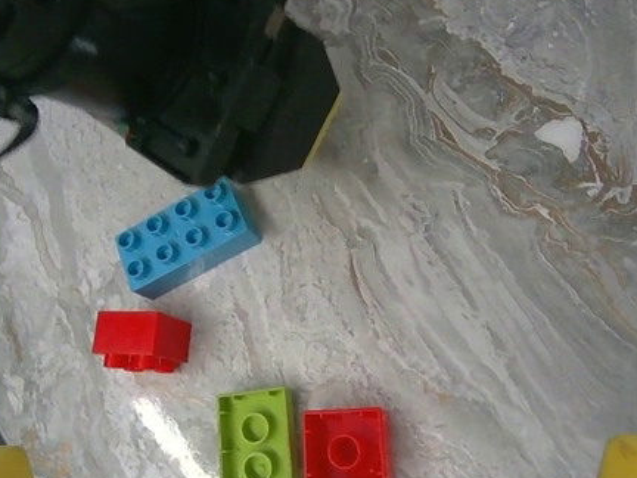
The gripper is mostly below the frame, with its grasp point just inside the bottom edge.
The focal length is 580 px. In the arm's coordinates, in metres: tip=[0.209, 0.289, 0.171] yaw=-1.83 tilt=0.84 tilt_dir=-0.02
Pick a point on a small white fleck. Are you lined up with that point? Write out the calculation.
Small white fleck: pixel (559, 136)
Going straight down, the gripper lands at: (417, 465)
Error right in the picture ≈ 0.075 m
Error up in the picture ≈ 0.137 m
Picture right, in the arm's axes = (cos(yaw), sin(yaw)) = (cos(-1.83), sin(-1.83)) = (-0.256, -0.967)
Picture up, in the arm's axes = (-sin(yaw), cos(yaw)) = (0.967, -0.256)
Move = error right · picture right + error up · picture up = 0.075 · (-0.256, -0.967) + 0.137 · (0.967, -0.256) = (0.113, -0.108) m
Target = tip + move = (0.209, 0.289) + (0.113, -0.108) = (0.322, 0.181) m
Distance to move = √(0.113² + (-0.108)²) = 0.156 m
Lined up (within 0.02 m)? 0.156 ≥ 0.02, so no
